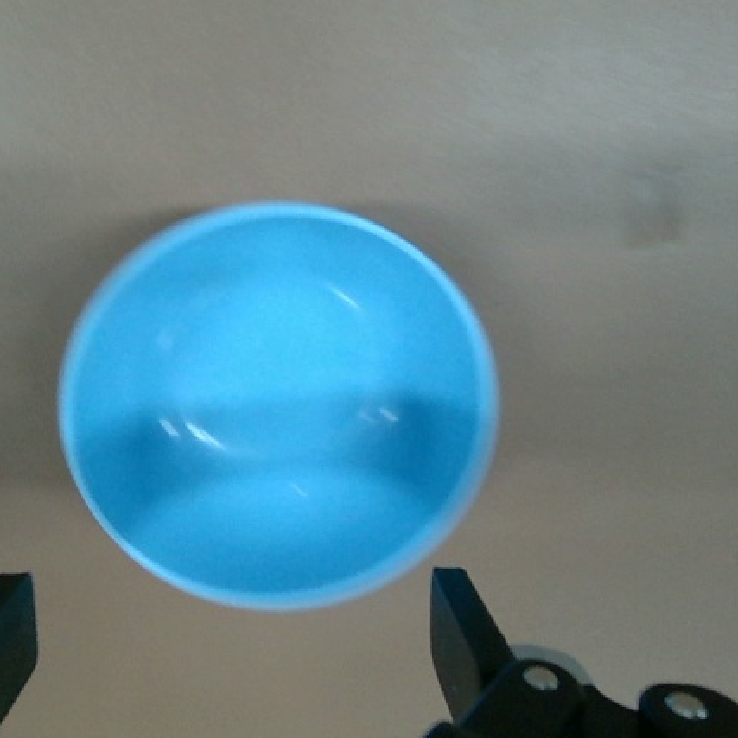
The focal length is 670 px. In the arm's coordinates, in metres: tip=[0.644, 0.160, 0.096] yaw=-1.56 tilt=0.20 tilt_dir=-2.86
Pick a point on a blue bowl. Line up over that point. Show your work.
Blue bowl: at (279, 405)
Spot straight below the gripper: (237, 417)
Offset right in the picture ~ 0.016 m
Offset up in the picture ~ 0.005 m
Picture right, in the arm's axes = (cos(yaw), sin(yaw)) = (cos(-1.56), sin(-1.56)) = (0.011, -1.000)
Picture up, in the arm's axes = (-sin(yaw), cos(yaw)) = (1.000, 0.011)
Move = offset right * picture right + offset up * picture up = 0.016 * (0.011, -1.000) + 0.005 * (1.000, 0.011) = (0.005, -0.016) m
Target = tip + move = (0.644, 0.160) + (0.005, -0.016) = (0.649, 0.144) m
Distance to move = sqrt(0.005**2 + (-0.016)**2) = 0.017 m
Lined up already (within 0.02 m)? 0.017 < 0.02, so yes
